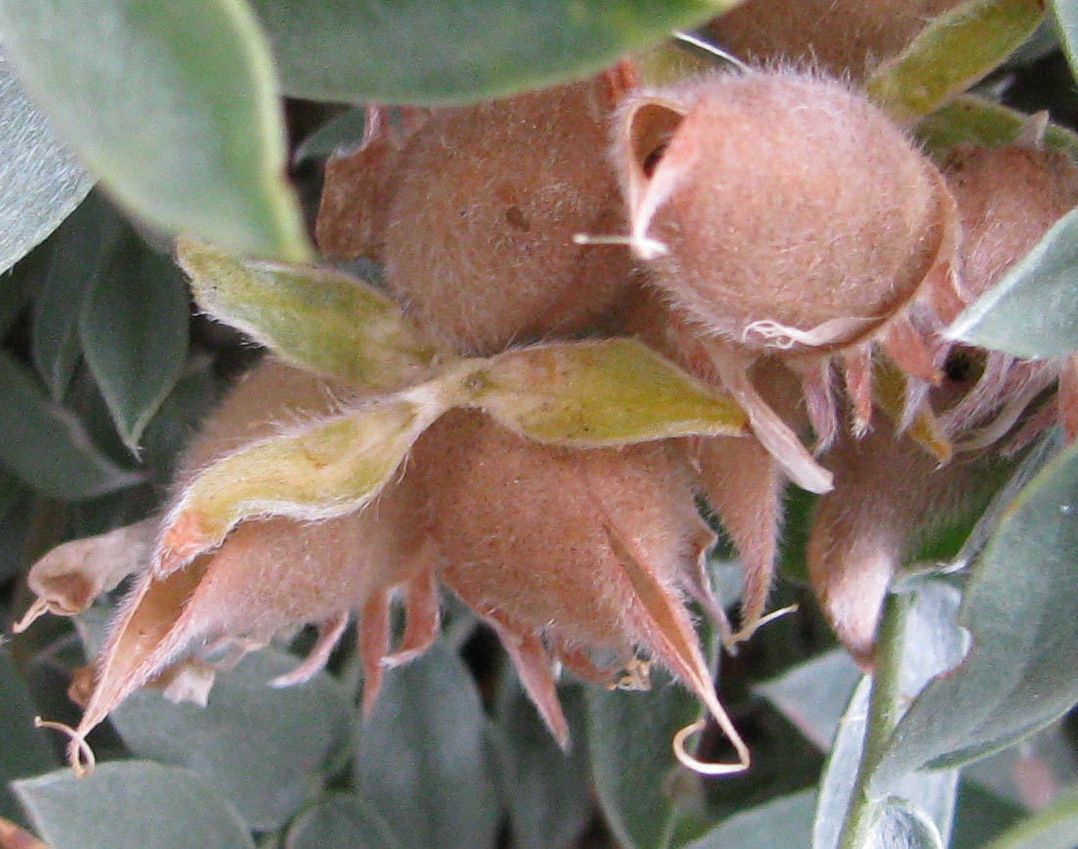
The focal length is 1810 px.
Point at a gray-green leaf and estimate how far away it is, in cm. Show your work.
Position in the image: (135, 333)
Endpoints: (132, 452), (137, 236)
Span in pixels = sqrt((137 - 132)^2 + (452 - 236)^2) = 216 px
Physical span: about 1.1 cm
Distance from the camera = focal length * physical span / span in pixels = 1810 * 1.1 / 216 = 9.2 cm
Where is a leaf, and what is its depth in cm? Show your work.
Position in the image: (295, 474)
Endpoints: (155, 552), (444, 408)
Span in pixels = sqrt((444 - 155)^2 + (552 - 408)^2) = 323 px
Physical span: about 1.4 cm
Distance from the camera = focal length * physical span / span in pixels = 1810 * 1.4 / 323 = 7.8 cm
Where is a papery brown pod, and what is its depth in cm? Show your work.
Position in the image: (788, 236)
Endpoints: (685, 84), (920, 382)
Span in pixels = sqrt((920 - 685)^2 + (382 - 84)^2) = 380 px
Physical span: about 1.5 cm
Distance from the camera = focal length * physical span / span in pixels = 1810 * 1.5 / 380 = 7.1 cm
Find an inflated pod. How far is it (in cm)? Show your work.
Position in the image: (507, 219)
Endpoints: (449, 340), (578, 83)
Span in pixels = sqrt((578 - 449)^2 + (340 - 83)^2) = 288 px
Physical span: about 1.3 cm
Distance from the camera = focal length * physical span / span in pixels = 1810 * 1.3 / 288 = 8.2 cm
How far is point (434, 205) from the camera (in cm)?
8.0
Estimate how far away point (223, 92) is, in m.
0.058
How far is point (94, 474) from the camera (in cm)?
10.3
